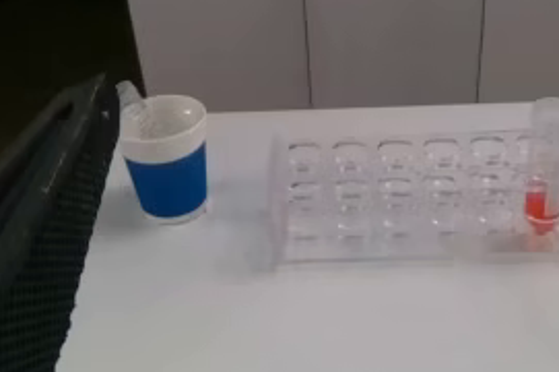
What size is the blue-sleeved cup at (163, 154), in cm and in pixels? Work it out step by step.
Actual size ≈ 10.9 cm
Endpoints: (162, 95), (165, 221)
Size in pixels = √((165 − 162)² + (221 − 95)²) = 126 px
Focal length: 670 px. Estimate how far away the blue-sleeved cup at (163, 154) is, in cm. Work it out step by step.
Distance = focal length × actual size ÷ size in pixels = 670 × 10.9 ÷ 126 = 58.0 cm
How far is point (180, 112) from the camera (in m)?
0.580
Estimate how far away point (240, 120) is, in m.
0.727
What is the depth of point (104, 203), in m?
0.612
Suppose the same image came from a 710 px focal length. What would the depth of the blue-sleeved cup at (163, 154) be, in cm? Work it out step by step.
Distance = focal length × actual size ÷ size in pixels = 710 × 10.9 ÷ 126 = 61.4 cm
